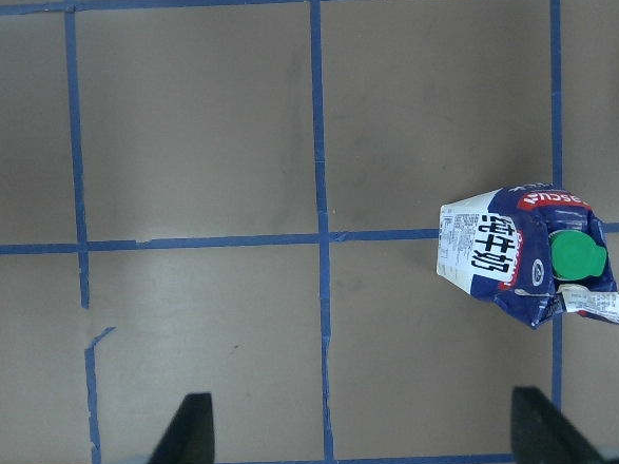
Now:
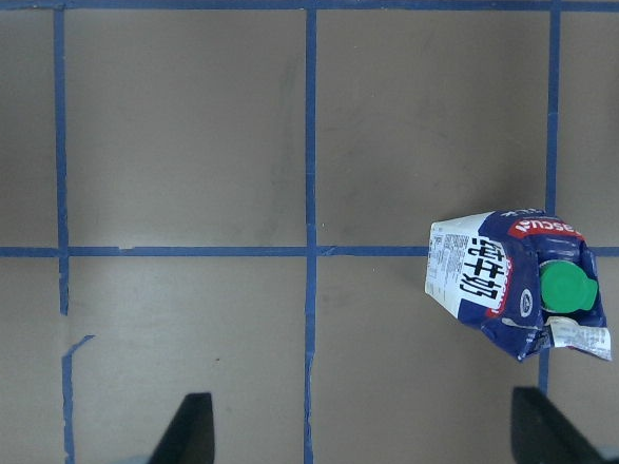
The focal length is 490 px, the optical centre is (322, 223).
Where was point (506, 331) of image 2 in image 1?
[519, 301]
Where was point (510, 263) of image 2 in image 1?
[521, 236]
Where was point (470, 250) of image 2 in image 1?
[481, 227]
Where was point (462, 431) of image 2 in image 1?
[478, 410]
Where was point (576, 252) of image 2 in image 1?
[584, 222]
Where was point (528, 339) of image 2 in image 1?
[541, 305]
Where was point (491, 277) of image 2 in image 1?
[503, 252]
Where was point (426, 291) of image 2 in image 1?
[438, 272]
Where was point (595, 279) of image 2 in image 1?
[603, 246]
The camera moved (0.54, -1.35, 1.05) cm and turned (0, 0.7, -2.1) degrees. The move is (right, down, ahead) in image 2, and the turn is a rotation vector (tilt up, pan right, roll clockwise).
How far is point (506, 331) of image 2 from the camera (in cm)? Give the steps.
In image 1: (519, 301)
Lens distortion: small
Corrected for the turn = (519, 301) rotated by (0, -0.7, 2.1) degrees = (509, 308)
Disparity in y = 308 - 331 = -23 px
Pixels from centre = 308 - 223 = 85 px
Depth = (focal length * move down - pixels from centre * move ahead) / disparity = (490 * (-1.35) - 85 * 1.05) / (-23) = (-661.5 - 89.25) / (-23) = -750.75 / (-23) = 32.6 cm
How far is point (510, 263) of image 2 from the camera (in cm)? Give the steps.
In image 1: (521, 236)
Lens distortion: small
Corrected for the turn = (521, 236) rotated by (0, -0.7, 2.1) degrees = (513, 243)
Disparity in y = 243 - 263 = -20 px
Pixels from centre = 243 - 223 = 20 px
Depth = (focal length * move down - pixels from centre * move ahead) / disparity = (490 * (-1.35) - 20 * 1.05) / (-20) = (-661.5 - 21) / (-20) = -682.5 / (-20) = 34.1 cm
